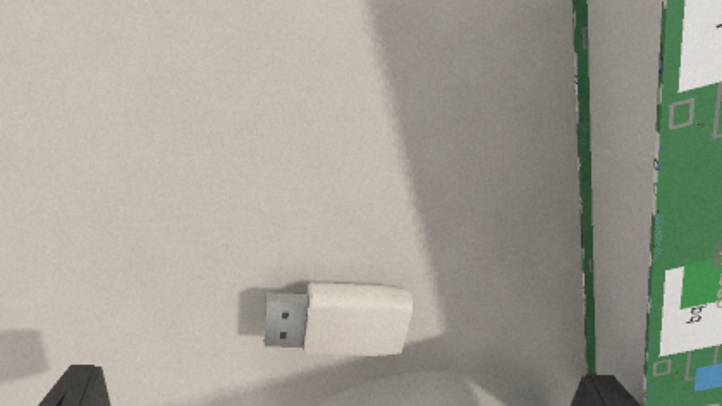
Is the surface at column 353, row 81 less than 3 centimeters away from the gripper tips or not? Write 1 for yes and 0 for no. 0
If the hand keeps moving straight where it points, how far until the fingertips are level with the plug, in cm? 1.1 centimeters
